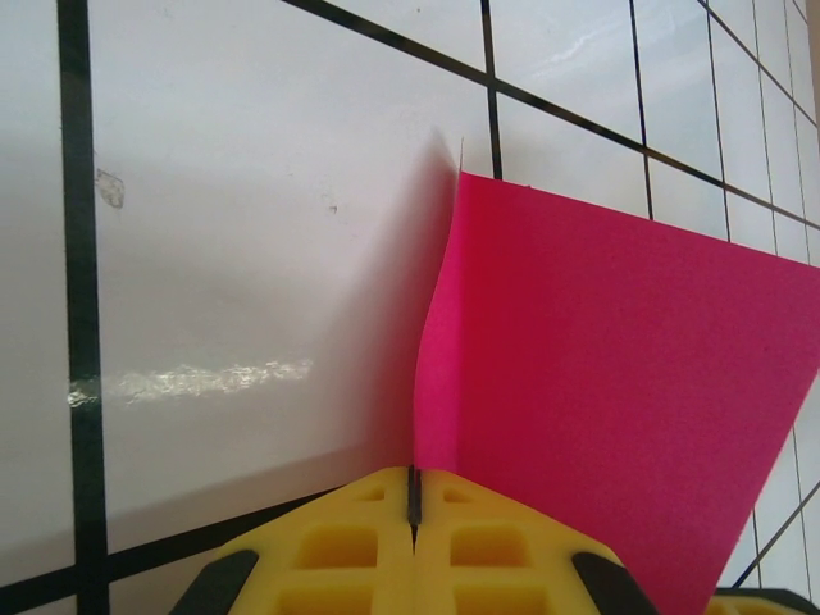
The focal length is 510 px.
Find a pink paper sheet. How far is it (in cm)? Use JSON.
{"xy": [619, 364], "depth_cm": 10.1}
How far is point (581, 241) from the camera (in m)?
0.105
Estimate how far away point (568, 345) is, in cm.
10.5
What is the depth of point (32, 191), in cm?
7.0
